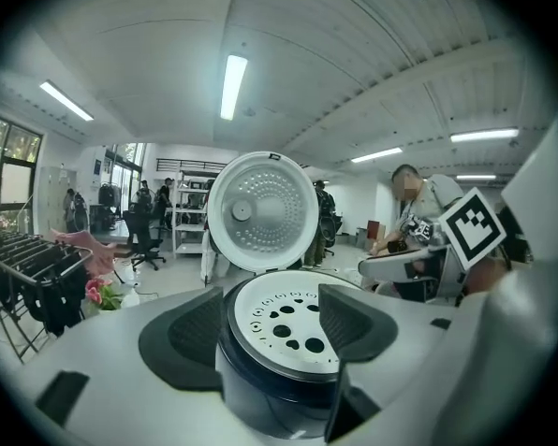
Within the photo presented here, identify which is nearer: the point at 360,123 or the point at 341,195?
the point at 360,123

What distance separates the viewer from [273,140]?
3.283m

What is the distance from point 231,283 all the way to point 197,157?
3.857m

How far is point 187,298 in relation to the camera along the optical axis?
61mm

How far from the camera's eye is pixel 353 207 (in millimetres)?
4985

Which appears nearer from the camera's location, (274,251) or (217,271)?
(274,251)

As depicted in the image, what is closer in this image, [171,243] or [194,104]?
[194,104]

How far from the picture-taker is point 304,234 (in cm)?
36.5

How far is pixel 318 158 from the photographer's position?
416.7cm

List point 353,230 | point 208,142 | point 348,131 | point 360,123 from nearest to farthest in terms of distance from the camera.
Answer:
point 360,123, point 348,131, point 208,142, point 353,230

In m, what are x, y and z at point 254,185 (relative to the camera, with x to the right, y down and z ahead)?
(-0.053, -0.080, 0.292)

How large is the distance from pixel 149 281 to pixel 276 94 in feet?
11.063

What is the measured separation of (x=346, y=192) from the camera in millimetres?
5109

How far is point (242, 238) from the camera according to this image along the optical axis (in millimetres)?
286

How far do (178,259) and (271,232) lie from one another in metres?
2.981

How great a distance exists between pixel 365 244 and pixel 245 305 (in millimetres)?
5121

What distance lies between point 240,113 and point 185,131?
1.390 m

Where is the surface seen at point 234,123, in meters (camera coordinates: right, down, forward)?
(-0.903, -2.051, 2.466)

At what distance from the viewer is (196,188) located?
2.656 m

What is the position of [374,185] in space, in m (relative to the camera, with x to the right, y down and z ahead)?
(3.389, -1.305, 4.372)

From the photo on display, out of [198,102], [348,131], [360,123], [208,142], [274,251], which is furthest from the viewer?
[208,142]

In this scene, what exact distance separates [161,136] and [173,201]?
1.727 metres

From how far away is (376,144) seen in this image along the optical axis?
2.786 meters
